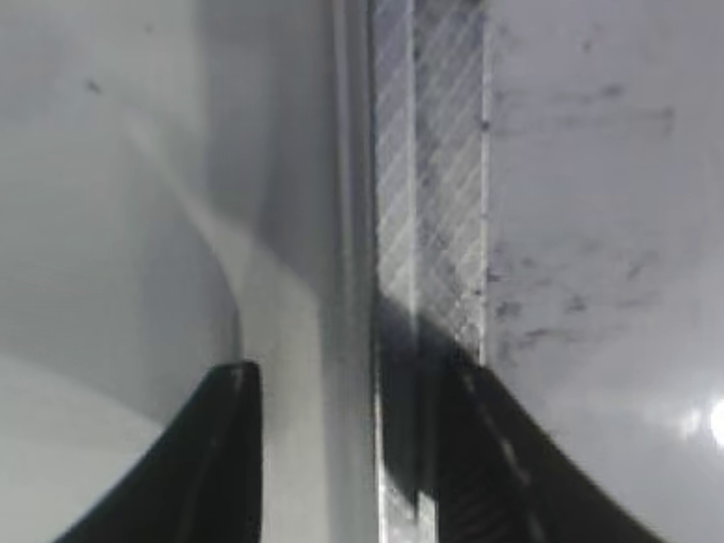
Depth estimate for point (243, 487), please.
10 centimeters
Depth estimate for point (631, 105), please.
12 centimeters
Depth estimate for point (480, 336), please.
12 centimeters
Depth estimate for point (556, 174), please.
12 centimeters
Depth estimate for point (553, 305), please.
13 centimeters
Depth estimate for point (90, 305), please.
12 centimeters
